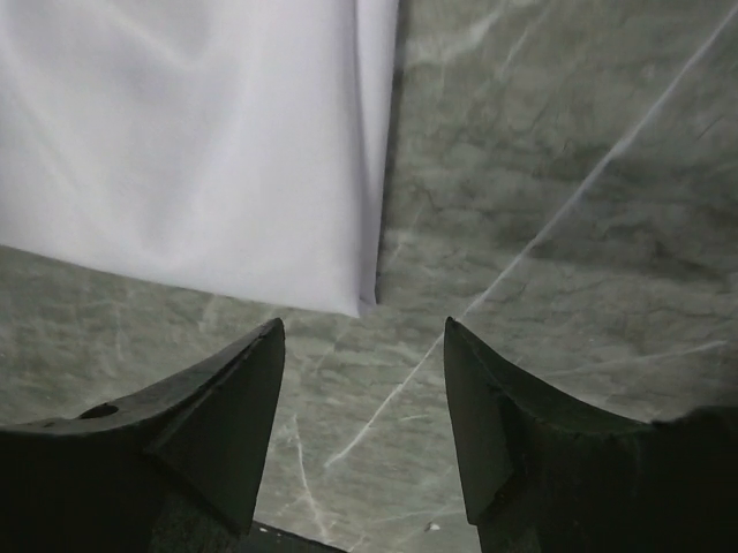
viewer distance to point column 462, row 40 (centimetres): 14
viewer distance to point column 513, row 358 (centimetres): 20
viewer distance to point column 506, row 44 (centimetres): 14
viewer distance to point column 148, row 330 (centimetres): 26
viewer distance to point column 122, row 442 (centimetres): 6
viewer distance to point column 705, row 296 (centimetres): 17
